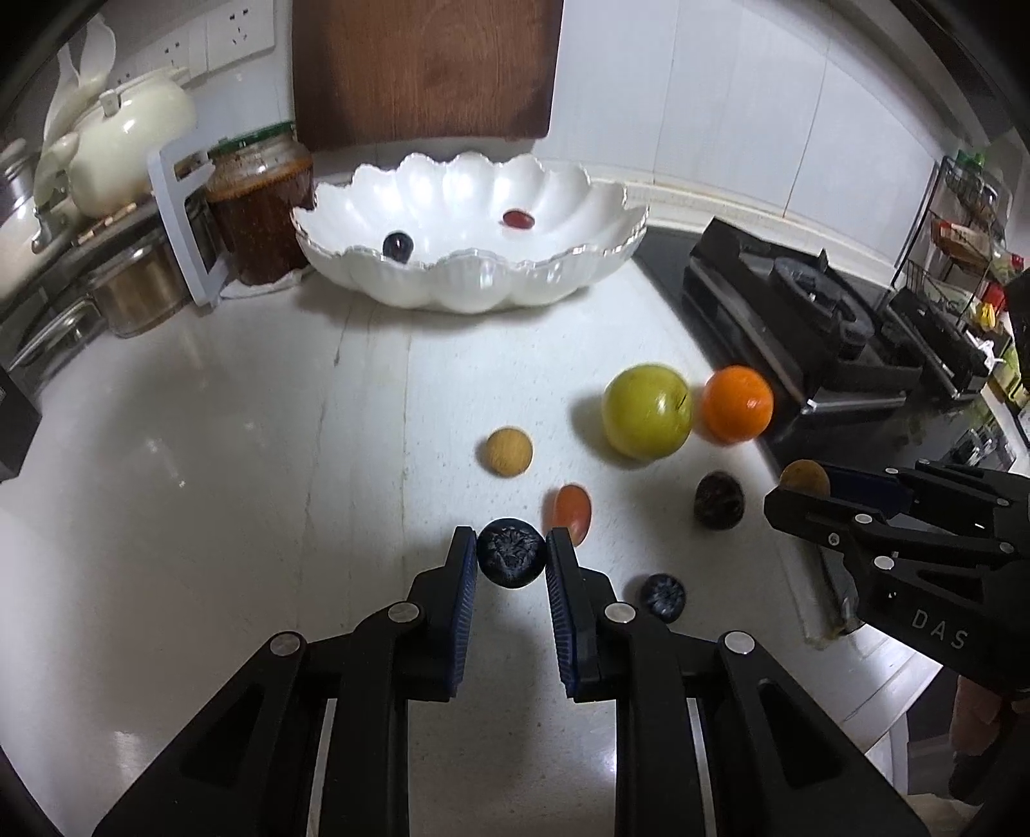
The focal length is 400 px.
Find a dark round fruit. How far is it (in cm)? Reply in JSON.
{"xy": [509, 547], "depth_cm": 11.4}
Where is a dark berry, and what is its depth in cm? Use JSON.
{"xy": [663, 594], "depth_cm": 14.5}
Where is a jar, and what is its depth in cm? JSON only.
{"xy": [262, 170], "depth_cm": 21.7}
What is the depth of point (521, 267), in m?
0.201
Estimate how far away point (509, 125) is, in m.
0.317
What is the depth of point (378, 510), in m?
0.177
